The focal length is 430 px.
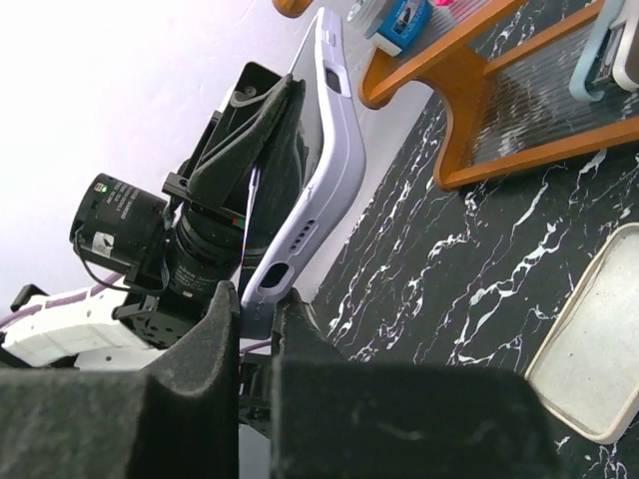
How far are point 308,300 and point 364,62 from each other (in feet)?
1.403

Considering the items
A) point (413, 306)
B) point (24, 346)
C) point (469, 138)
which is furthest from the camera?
point (469, 138)

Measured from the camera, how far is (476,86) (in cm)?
58.1

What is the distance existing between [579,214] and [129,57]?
624 mm

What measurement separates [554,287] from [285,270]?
33.8cm

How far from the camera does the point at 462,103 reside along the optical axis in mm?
566

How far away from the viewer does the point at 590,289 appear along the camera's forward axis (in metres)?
0.349

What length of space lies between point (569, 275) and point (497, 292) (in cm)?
7.1

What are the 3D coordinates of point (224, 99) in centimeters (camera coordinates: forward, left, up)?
(67.4, 15.1, 22.1)

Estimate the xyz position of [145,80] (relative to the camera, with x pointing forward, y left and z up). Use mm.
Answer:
(650, 270, 246)

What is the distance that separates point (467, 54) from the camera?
568 millimetres

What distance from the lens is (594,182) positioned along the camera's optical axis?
39.3 centimetres

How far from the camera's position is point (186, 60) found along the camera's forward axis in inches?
25.93

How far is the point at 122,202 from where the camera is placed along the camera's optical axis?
29.2 cm

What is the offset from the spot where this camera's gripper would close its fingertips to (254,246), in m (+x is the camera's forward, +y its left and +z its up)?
(0.002, 0.004, 0.017)

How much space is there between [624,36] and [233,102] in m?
0.333

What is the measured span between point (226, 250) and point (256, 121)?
11.6 cm

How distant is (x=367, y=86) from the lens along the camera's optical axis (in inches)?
19.84

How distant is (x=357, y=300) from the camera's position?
65.4 centimetres

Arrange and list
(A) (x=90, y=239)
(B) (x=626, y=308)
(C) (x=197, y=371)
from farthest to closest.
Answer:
(B) (x=626, y=308)
(A) (x=90, y=239)
(C) (x=197, y=371)

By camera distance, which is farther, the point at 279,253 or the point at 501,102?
the point at 501,102

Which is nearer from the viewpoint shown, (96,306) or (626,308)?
(626,308)

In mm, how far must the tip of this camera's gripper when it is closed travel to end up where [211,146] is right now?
136

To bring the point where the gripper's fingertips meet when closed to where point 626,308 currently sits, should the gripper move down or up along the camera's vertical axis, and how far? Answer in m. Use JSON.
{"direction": "down", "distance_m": 0.030}

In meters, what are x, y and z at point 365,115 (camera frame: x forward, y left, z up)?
(0.755, -0.078, 0.214)

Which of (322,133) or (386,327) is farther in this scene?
(386,327)

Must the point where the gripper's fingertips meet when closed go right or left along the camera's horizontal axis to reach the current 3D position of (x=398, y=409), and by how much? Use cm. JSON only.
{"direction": "right", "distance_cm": 2.5}
